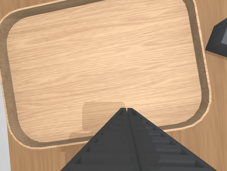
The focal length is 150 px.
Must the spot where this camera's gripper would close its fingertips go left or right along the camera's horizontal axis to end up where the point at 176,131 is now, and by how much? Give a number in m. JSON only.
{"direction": "right", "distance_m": 0.076}

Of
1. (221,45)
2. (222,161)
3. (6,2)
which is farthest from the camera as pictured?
(6,2)

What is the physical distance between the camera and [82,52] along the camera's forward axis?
207 millimetres

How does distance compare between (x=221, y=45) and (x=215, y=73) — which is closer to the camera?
(x=221, y=45)

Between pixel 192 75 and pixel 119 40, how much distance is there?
11.0 centimetres

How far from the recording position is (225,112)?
0.196 m

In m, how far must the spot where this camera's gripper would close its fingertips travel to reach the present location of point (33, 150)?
0.174

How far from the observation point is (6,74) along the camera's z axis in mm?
208

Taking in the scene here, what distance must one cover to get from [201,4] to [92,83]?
0.184 m

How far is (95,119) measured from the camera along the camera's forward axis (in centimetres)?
20.6

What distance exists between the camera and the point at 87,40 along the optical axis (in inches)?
8.13

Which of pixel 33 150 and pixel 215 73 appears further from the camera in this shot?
pixel 33 150

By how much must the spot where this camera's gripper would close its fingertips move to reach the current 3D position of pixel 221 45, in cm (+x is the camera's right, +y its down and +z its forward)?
(11.5, -7.1, 4.4)

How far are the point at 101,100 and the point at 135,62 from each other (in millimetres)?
71

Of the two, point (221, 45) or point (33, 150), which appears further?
point (33, 150)

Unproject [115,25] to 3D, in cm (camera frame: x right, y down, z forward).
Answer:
(0.3, -8.3, 20.3)

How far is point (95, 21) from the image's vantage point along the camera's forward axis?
0.206m

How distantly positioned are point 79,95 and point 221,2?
0.232 meters

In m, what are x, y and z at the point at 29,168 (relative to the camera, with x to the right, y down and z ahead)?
(-0.126, 0.124, 0.217)

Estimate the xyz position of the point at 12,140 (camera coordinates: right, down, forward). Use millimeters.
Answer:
(-153, 82, 219)

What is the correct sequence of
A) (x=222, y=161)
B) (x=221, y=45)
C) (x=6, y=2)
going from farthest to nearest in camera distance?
(x=6, y=2)
(x=222, y=161)
(x=221, y=45)

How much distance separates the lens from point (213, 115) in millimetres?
197

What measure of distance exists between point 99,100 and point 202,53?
145 mm

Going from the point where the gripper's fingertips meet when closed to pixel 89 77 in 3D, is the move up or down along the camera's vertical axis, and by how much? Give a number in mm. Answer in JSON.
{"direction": "up", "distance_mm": 37}

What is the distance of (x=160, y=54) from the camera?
199mm

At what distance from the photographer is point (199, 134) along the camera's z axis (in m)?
0.198
